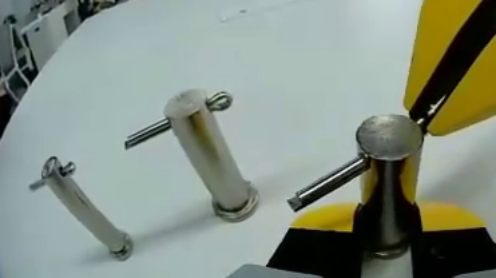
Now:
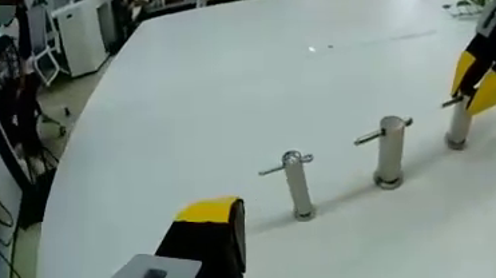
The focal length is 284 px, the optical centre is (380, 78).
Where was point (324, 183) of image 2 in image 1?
[155, 202]
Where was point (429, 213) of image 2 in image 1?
hidden
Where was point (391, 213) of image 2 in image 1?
[228, 265]
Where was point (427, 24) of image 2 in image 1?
out of view
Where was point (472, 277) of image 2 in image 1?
out of view
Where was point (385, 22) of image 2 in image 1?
out of view
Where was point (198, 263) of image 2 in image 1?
on the gripper
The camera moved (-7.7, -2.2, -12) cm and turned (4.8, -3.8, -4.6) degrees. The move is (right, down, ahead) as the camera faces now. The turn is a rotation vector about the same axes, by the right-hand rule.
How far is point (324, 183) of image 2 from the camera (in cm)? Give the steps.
Match in image 1: (155, 202)
Lens distortion: too large to triangulate
Depth ≈ 23.5 cm
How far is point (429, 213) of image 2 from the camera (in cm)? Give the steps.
Match in image 1: hidden, so can't triangulate
Depth ≈ 21.1 cm
